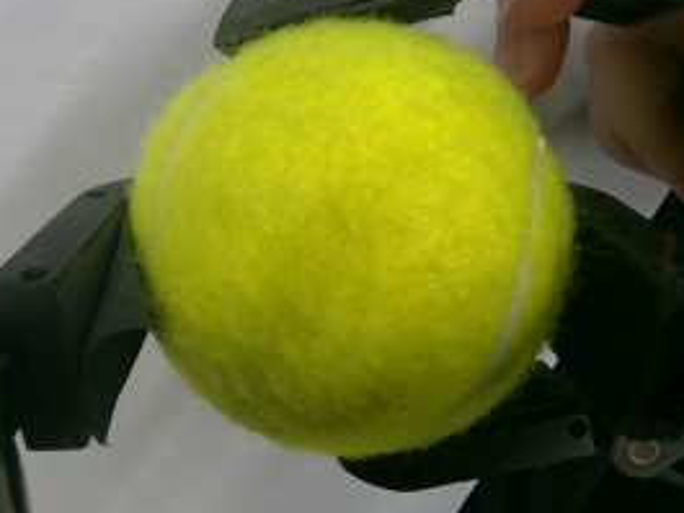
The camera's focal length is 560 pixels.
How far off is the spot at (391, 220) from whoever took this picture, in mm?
61
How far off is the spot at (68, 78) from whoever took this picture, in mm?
152
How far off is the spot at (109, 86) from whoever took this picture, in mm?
155
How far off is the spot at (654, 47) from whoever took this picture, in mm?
132
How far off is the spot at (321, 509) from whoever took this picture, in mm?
189
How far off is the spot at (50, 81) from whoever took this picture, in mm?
151
